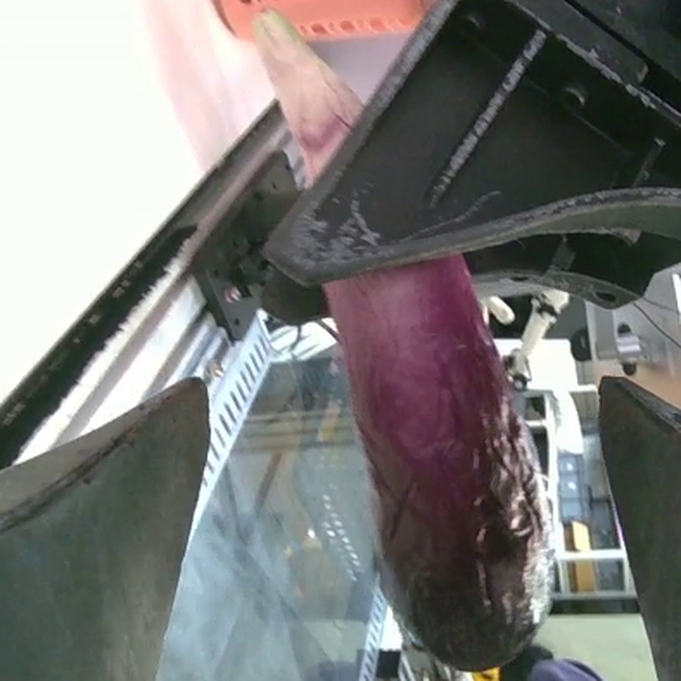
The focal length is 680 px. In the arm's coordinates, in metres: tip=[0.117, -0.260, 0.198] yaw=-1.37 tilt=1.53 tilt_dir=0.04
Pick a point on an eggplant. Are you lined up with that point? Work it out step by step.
Eggplant: pixel (436, 445)
Spot straight below the gripper: (403, 392)
Error right in the image ≈ 0.008 m
Error up in the image ≈ -0.010 m
Image right, in the arm's axes = (cos(yaw), sin(yaw)) = (cos(-1.37), sin(-1.37)) = (0.199, -0.980)
Image up, in the arm's axes = (-sin(yaw), cos(yaw)) = (0.980, 0.199)
Move = error right · image right + error up · image up = 0.008 · (0.199, -0.980) + (-0.010) · (0.980, 0.199) = (-0.008, -0.010) m
Target = tip + move = (0.117, -0.260) + (-0.008, -0.010) = (0.109, -0.270) m
Distance to move = √((-0.008)² + (-0.010)²) = 0.013 m
Lined up (within 0.02 m)? 0.013 < 0.02, so yes
